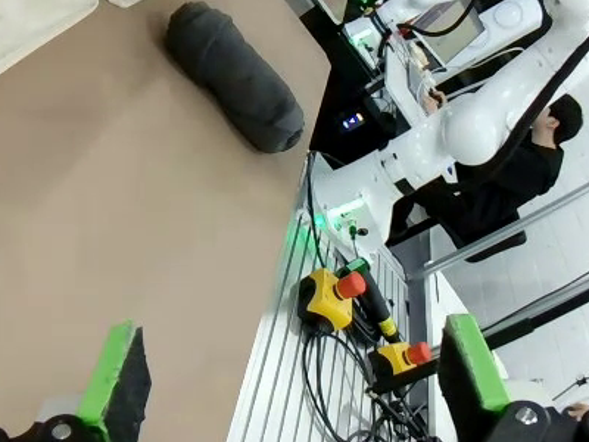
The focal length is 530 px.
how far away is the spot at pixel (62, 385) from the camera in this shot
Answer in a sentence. The camera sees the spot at pixel (62, 385) at a depth of 30.9 centimeters.
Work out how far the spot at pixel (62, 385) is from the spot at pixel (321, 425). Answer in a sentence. The actual distance between the spot at pixel (62, 385) and the spot at pixel (321, 425) is close to 52.8 centimeters.
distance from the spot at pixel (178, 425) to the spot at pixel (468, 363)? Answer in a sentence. The spot at pixel (178, 425) and the spot at pixel (468, 363) sit about 30.9 centimeters from each other.
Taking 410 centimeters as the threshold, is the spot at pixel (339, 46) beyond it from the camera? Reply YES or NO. NO
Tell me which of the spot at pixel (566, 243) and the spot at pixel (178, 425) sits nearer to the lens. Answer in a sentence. Between the spot at pixel (178, 425) and the spot at pixel (566, 243), the nearer to the camera turns out to be the spot at pixel (178, 425).
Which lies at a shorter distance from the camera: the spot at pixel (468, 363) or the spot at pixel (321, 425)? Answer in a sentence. Between the spot at pixel (468, 363) and the spot at pixel (321, 425), the one more in the foreground is the spot at pixel (468, 363).
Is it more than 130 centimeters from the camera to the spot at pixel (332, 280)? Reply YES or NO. NO
